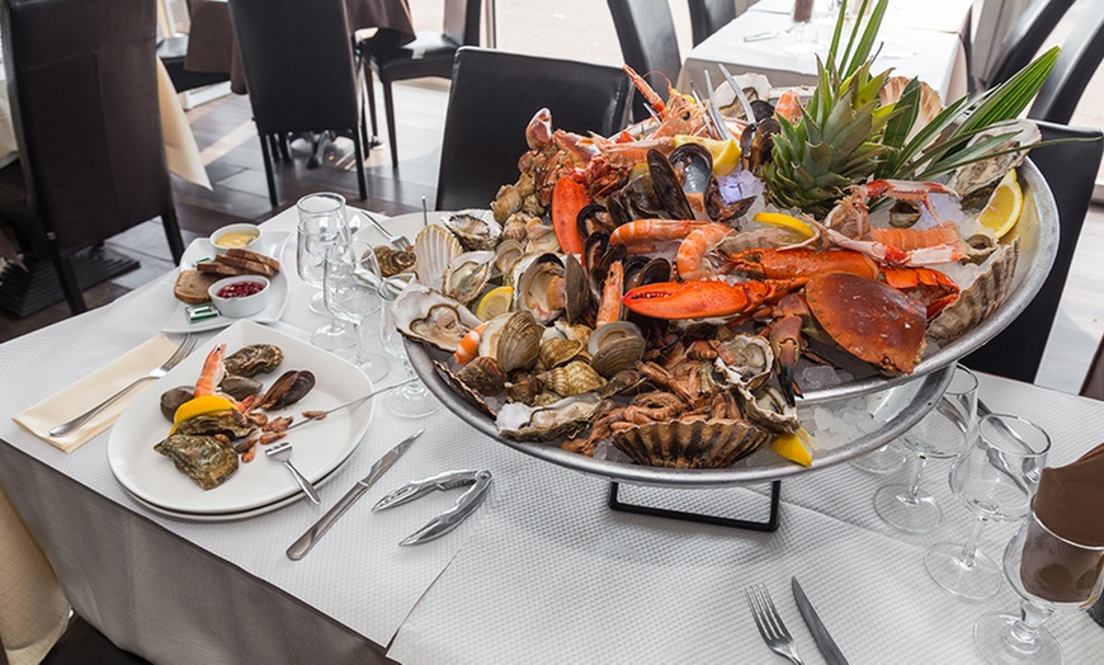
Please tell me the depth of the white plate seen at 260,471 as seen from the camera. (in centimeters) 103.7
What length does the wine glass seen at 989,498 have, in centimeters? 16.3
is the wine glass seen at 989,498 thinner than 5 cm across no
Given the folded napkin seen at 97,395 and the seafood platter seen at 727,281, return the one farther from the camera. folded napkin
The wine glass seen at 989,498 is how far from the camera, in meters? 0.902
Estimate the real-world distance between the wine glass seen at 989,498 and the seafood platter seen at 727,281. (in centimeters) 29.0
